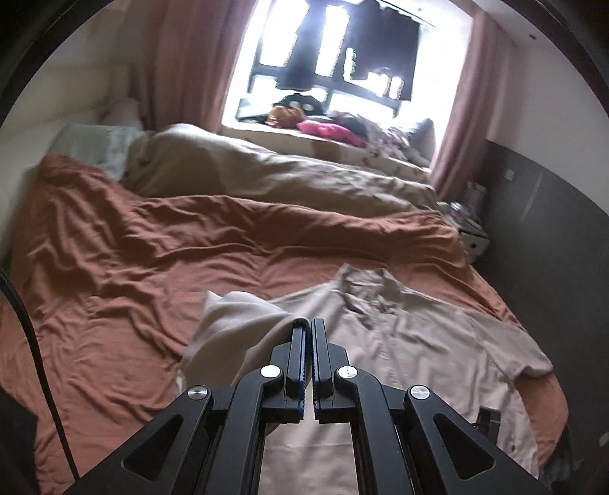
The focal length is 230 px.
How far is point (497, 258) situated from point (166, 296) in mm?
1837

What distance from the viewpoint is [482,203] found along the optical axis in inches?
53.99

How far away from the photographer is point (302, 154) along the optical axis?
1318 mm

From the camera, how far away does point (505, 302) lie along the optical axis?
1.13 m

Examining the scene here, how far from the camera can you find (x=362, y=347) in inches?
16.77

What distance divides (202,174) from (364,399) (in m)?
0.84

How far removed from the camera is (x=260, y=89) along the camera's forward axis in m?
1.64

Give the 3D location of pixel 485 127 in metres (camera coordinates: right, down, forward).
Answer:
(1.362, -1.031, 1.157)

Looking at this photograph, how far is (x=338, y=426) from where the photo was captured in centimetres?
29.3

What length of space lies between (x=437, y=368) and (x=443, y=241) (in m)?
0.51

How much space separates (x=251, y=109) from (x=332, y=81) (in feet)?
2.55

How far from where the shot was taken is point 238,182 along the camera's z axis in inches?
31.55

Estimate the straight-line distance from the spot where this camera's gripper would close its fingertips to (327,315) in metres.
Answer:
0.35

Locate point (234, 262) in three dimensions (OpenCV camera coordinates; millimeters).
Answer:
(-177, -1, 559)

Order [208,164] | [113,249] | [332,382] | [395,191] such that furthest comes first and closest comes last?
[395,191], [208,164], [113,249], [332,382]

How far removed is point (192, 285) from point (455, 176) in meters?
1.70

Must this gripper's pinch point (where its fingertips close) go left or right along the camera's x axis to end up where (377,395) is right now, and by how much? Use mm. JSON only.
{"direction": "right", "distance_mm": 22}

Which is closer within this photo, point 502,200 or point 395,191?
point 395,191

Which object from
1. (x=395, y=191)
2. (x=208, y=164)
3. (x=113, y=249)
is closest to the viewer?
(x=113, y=249)

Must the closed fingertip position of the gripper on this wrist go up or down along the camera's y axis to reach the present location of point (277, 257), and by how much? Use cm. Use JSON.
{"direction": "up", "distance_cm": 5.0}

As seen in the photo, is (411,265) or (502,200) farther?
(502,200)

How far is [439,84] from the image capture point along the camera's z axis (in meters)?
1.30

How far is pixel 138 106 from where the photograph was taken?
0.79m

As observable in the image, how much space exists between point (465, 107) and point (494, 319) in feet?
4.62

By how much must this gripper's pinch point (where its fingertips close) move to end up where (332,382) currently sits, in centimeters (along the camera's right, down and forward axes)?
(0.9, 0.6, -5.8)

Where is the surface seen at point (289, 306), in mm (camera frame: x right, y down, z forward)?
(-36, 90, 482)

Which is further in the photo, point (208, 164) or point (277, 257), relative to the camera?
point (208, 164)
